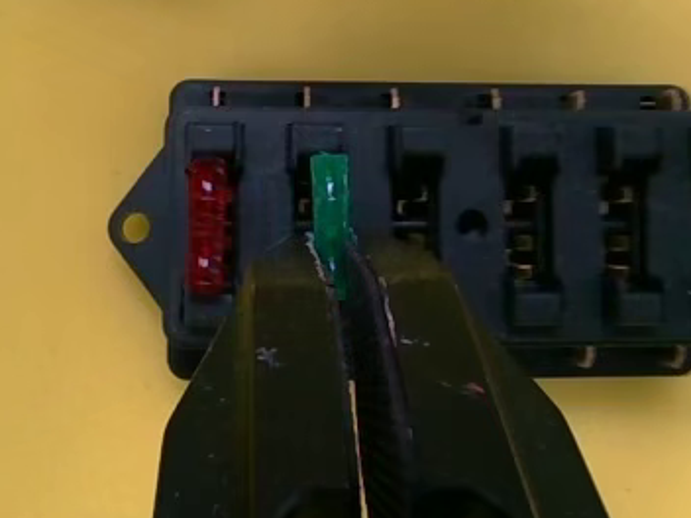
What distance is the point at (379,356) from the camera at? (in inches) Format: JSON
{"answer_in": 2.8}
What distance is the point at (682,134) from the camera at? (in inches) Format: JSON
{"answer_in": 4.9}
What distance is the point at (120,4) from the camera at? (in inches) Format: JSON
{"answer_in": 5.3}
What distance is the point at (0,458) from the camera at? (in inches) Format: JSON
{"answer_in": 5.2}
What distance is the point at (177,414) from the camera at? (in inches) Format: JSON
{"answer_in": 2.6}
